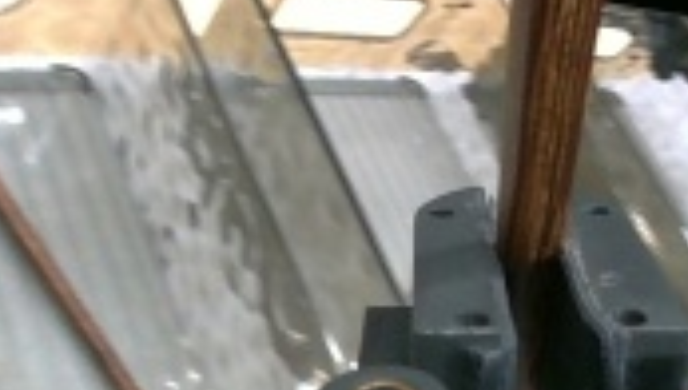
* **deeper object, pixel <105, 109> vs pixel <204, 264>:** pixel <105, 109>
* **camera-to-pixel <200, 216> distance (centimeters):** 30.5
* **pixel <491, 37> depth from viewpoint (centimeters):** 47.4
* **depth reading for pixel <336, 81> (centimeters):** 44.7
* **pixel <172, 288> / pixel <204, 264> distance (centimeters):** 2.4
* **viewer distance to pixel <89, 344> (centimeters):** 29.8
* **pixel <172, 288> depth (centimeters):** 32.4
